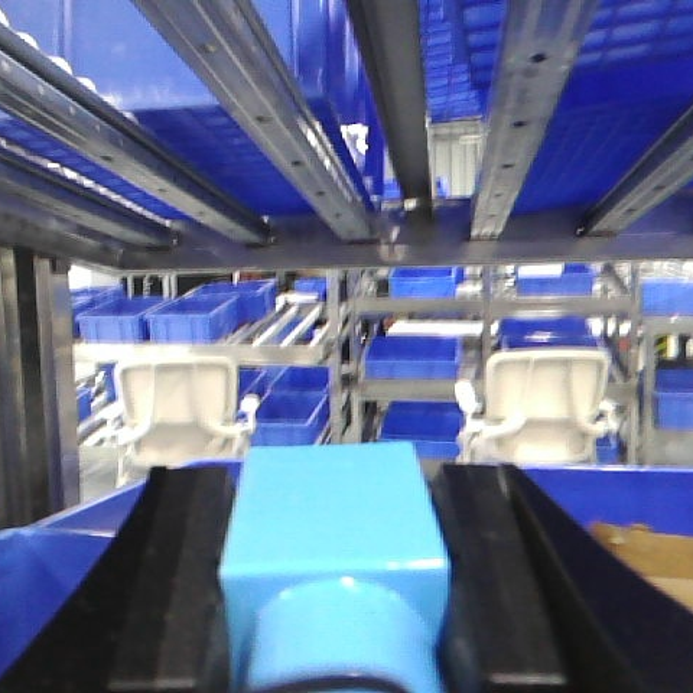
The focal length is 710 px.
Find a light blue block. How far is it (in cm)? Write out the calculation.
Position in the image: (335, 571)
Edges: (221, 567), (448, 567)
Apparent size = 448 - 221 = 227 px
Actual size ~ 2.7 cm
Distance from the camera = focal length * actual size / apparent size = 710 * 2.7 / 227 = 8.4 cm
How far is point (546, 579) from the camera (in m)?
0.085
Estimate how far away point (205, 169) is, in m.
0.727
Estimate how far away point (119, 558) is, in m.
0.088
